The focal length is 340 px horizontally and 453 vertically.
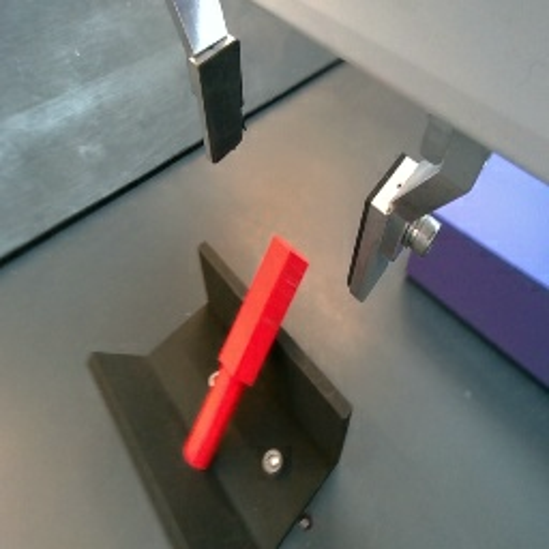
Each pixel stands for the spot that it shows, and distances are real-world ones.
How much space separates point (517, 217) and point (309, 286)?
14.0cm

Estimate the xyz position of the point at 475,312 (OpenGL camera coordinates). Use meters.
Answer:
(0.139, -0.019, -0.223)

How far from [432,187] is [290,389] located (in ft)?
0.386

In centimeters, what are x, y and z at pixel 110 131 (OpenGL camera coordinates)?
(-15.2, 10.3, -32.0)

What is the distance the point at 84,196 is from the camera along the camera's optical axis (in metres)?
0.305

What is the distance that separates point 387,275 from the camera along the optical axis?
261 mm

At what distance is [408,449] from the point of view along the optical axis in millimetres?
192

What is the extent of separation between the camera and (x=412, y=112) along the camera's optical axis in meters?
0.390

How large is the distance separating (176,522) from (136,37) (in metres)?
0.341

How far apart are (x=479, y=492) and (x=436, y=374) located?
5.4 centimetres

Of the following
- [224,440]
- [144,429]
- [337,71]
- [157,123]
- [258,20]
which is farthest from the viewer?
[337,71]

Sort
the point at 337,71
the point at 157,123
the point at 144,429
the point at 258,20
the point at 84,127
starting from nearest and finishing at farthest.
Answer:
1. the point at 144,429
2. the point at 84,127
3. the point at 157,123
4. the point at 258,20
5. the point at 337,71

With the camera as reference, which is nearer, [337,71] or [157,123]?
[157,123]

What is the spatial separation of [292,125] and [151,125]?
0.505ft

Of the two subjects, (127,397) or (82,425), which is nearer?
(127,397)

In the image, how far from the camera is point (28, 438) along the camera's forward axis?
203mm

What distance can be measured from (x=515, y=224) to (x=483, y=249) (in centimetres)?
2.9

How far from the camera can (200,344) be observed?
0.740ft

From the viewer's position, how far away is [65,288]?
0.871 feet

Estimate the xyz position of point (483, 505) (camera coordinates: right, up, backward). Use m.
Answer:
(0.114, -0.092, -0.176)

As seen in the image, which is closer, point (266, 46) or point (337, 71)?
point (266, 46)

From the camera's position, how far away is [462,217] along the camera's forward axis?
0.700 ft

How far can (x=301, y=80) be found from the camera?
1.409ft
